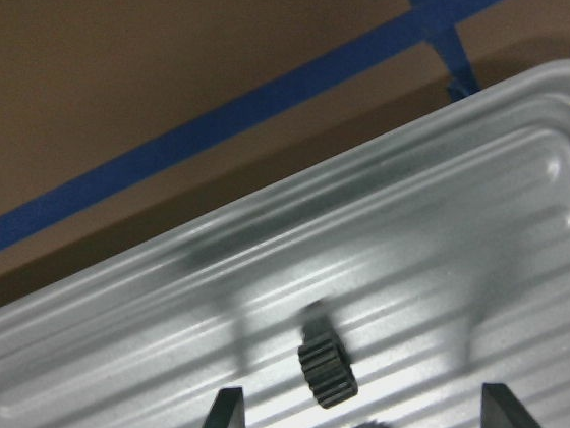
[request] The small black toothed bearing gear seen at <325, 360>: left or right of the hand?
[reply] Left.
